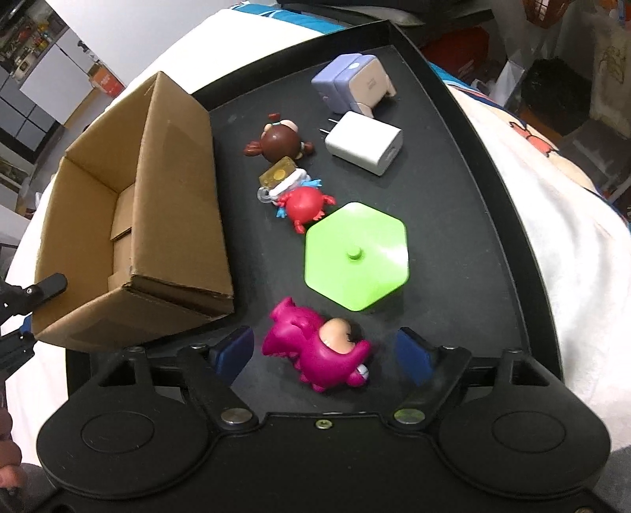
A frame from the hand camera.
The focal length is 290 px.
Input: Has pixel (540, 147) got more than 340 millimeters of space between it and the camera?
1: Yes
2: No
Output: 2
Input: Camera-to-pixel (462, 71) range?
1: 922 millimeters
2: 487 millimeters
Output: 2
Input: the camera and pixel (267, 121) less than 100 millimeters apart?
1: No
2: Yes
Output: 1
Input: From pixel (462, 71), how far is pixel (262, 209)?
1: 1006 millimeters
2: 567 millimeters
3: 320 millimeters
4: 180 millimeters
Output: 2
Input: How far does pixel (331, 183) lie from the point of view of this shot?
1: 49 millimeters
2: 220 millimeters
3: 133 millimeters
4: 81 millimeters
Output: 2
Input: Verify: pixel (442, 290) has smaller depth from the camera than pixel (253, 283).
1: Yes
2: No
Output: 1
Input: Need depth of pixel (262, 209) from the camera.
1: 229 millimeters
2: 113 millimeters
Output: 1
